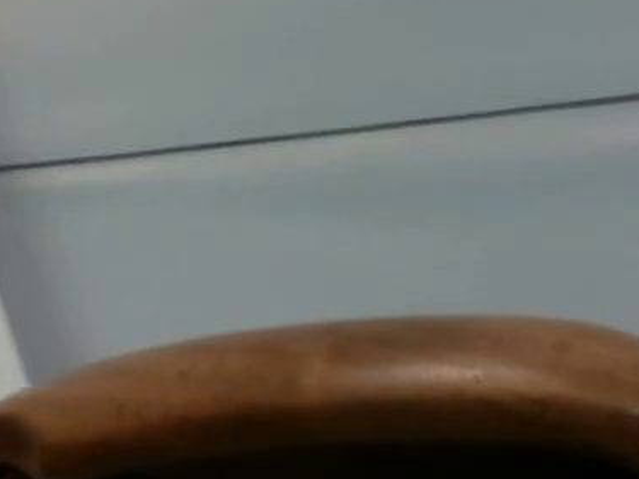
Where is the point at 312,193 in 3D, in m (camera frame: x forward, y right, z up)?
(0.524, -0.003, 0.023)

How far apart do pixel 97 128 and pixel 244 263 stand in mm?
106

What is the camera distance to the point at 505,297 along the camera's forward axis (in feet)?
1.702

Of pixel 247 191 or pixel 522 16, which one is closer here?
pixel 522 16

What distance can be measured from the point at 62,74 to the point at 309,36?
0.140 meters

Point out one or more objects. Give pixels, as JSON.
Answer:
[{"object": "brown cup", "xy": [331, 469]}]

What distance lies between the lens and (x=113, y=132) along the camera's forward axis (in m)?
0.548

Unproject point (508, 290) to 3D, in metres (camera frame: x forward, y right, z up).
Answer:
(0.517, 0.094, -0.025)

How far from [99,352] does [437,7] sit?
0.936ft

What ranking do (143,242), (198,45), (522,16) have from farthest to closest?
1. (143,242)
2. (198,45)
3. (522,16)

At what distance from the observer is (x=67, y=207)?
22.74 inches

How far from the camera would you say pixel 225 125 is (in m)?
0.523

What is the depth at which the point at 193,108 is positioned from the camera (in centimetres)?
52.6

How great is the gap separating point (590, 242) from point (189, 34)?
0.218 metres

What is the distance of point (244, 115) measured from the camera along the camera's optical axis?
1.700 feet

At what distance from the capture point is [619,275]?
499 mm

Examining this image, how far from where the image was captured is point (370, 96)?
0.498 meters

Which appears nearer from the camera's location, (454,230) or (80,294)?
(454,230)
